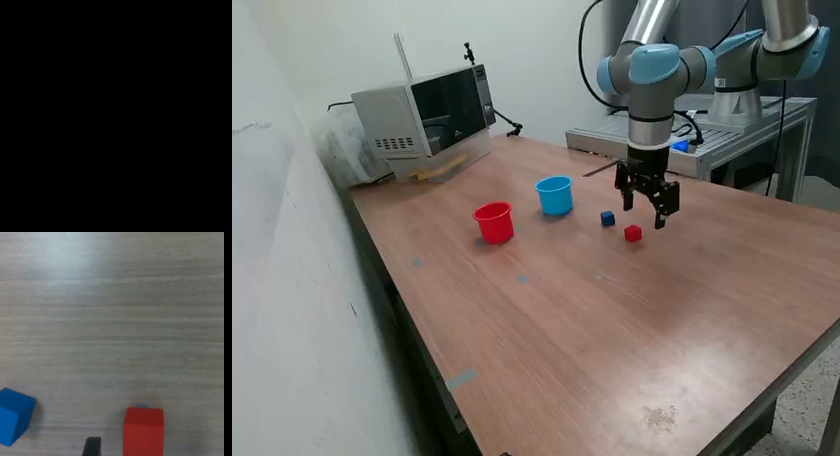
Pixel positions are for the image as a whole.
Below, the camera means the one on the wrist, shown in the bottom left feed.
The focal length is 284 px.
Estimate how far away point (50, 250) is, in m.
0.189
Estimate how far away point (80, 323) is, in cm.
19.5
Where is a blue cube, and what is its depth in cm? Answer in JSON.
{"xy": [5, 416], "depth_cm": 18.5}
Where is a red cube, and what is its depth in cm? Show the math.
Pixel: (143, 430)
Opposite edges: (122, 431), (163, 431)
Size in pixels = 163 - 122 = 41 px
Physical size ≈ 2.5 cm
Distance = focal length × physical size / size in pixels = 284 × 2.5 / 41 = 17.3 cm
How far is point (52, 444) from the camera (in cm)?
21.5
